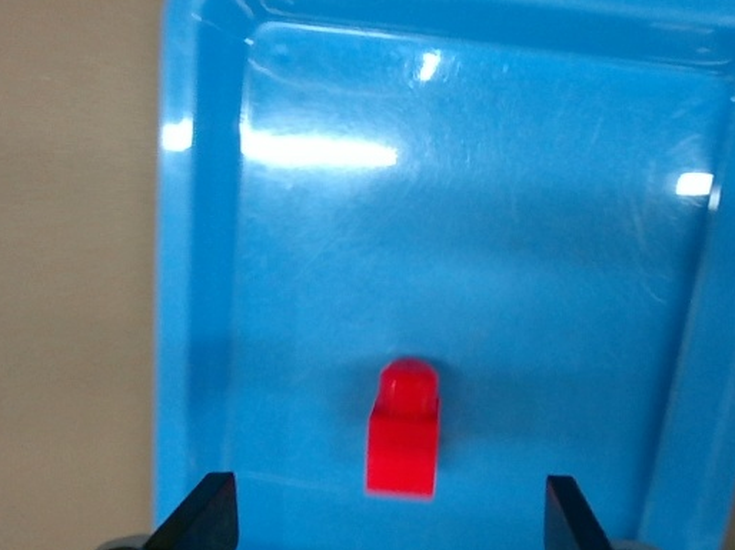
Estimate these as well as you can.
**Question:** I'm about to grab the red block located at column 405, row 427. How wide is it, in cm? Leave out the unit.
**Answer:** 3.1

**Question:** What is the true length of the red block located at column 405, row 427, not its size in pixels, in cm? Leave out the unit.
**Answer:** 6.3

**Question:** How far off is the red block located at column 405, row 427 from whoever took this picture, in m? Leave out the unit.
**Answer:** 0.238

